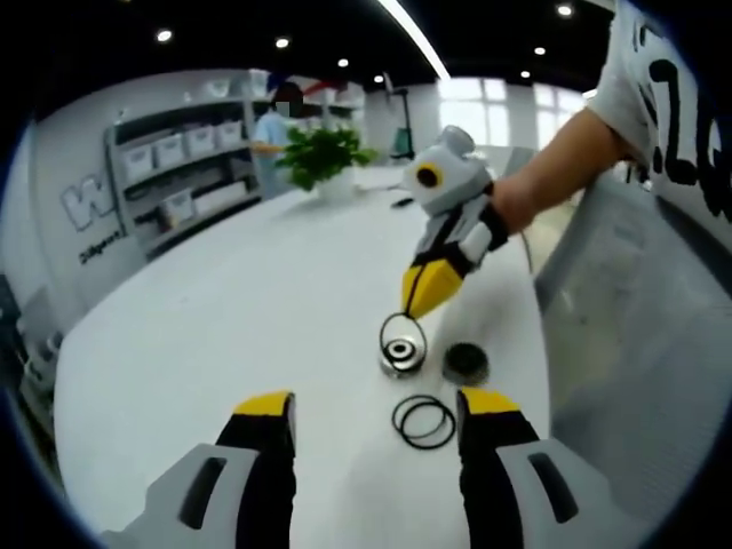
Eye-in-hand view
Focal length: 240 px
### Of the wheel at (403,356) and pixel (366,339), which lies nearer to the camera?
the wheel at (403,356)

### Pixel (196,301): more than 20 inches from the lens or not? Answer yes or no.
no

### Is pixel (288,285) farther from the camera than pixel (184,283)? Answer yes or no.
no

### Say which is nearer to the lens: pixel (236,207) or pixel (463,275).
pixel (463,275)

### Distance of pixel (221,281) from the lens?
17 inches

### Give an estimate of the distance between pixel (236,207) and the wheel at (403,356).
113 inches

